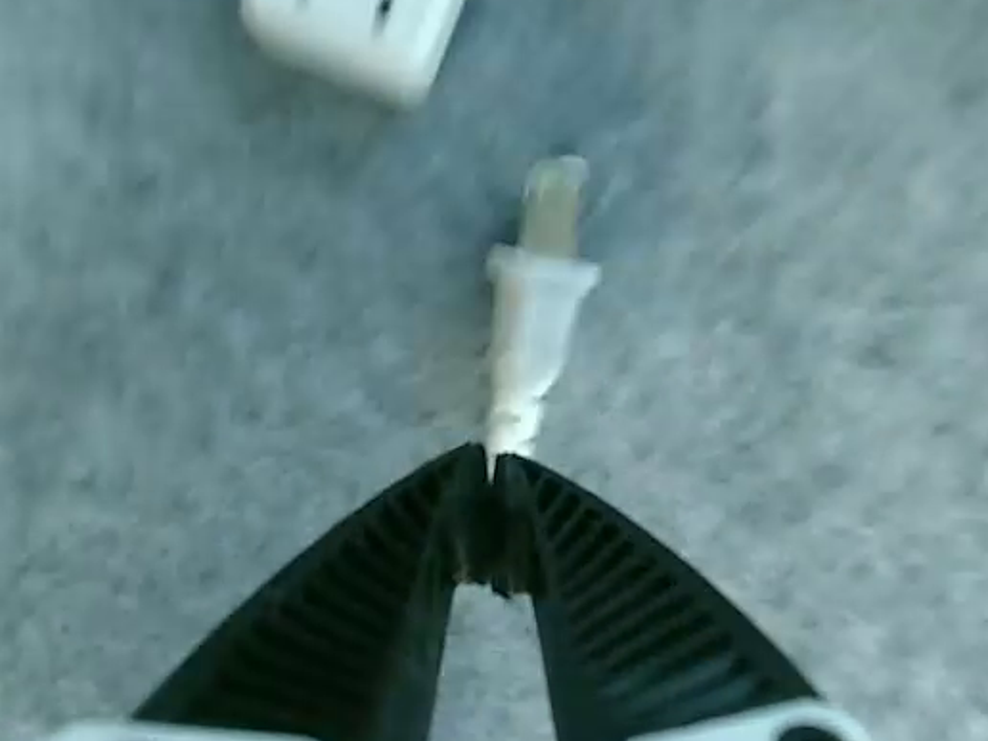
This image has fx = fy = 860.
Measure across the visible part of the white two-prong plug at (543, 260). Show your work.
Actual size ≈ 4.8 cm
Edges: (542, 417), (544, 160)
Size in the image = √((544 - 542)² + (417 - 160)²) = 257 px
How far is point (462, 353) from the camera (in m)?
0.16
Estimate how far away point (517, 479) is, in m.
0.12
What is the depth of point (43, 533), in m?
0.15
